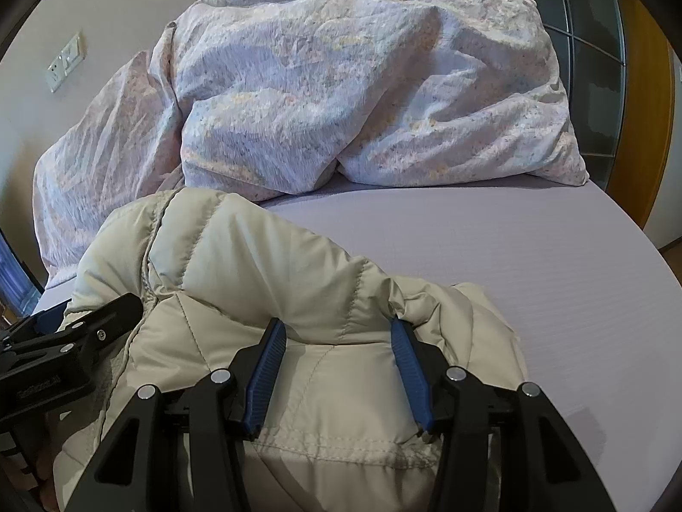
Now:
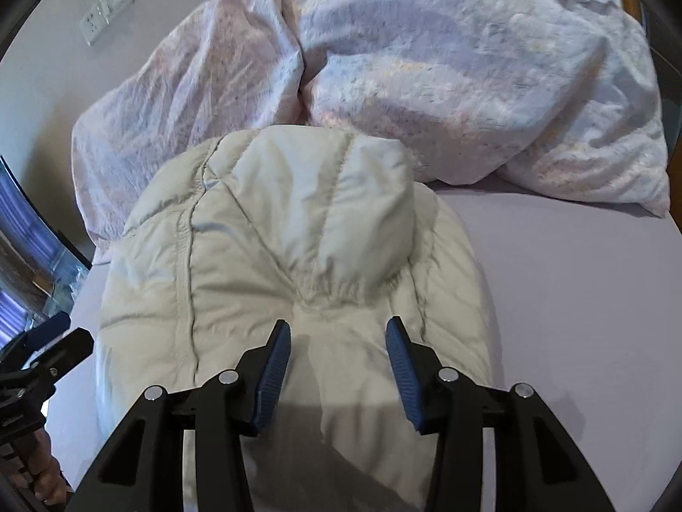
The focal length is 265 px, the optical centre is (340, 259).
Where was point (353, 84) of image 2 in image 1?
[200, 122]
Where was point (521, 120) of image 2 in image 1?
[334, 114]
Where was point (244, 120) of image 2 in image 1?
[139, 161]
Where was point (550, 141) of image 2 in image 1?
[387, 129]
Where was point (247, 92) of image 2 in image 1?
[142, 138]
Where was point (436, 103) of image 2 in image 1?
[256, 122]
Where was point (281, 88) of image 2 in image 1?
[161, 133]
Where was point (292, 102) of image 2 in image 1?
[169, 143]
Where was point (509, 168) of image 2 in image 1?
[345, 167]
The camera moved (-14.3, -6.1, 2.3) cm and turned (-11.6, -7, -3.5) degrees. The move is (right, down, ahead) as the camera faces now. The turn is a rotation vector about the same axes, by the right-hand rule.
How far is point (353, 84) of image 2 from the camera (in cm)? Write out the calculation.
Match in image 1: (200, 122)
Lens distortion: too large to triangulate
Depth ≈ 22.0 cm
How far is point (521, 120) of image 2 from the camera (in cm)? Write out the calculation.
Match in image 1: (334, 114)
Lens distortion: too large to triangulate
Depth ≈ 18.5 cm
